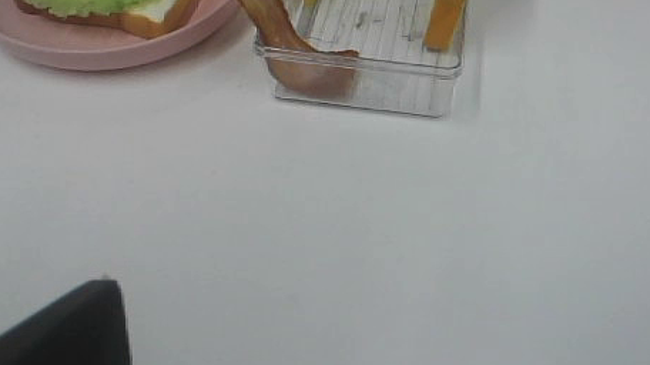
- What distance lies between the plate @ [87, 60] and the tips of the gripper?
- 414 millimeters
